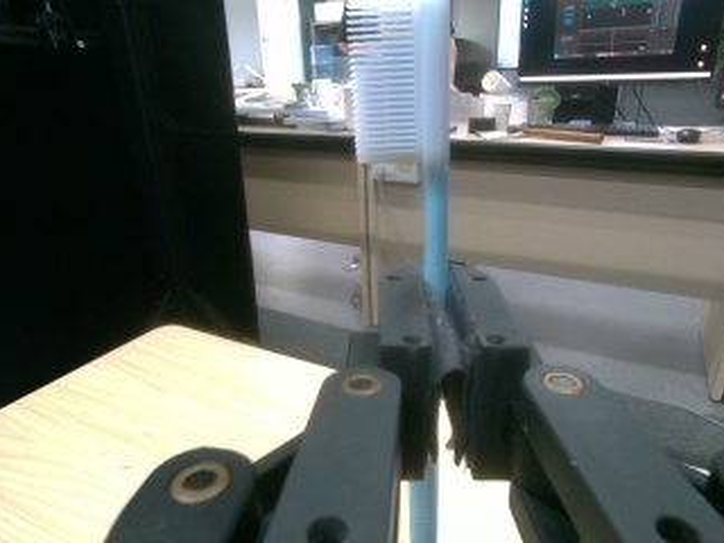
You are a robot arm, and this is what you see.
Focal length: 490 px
Question: What's the camera depth reading for the spot at pixel (645, 272)? A rough figure will do.
Answer: 1.4m.

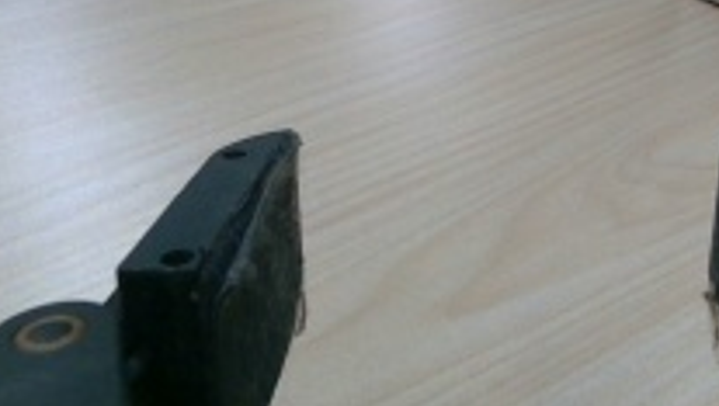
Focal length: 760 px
Question: What's the camera depth reading for the spot at pixel (550, 248)? A rough figure will do.
Answer: 0.2m.

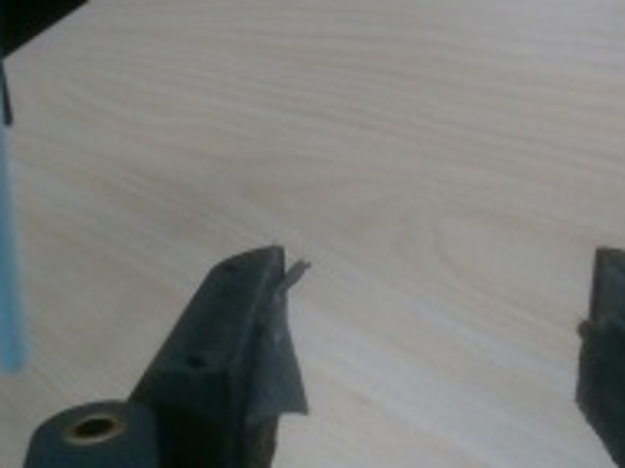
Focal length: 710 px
Question: What's the camera depth reading for the spot at pixel (603, 338)? A rough figure will do.
Answer: 0.1m.

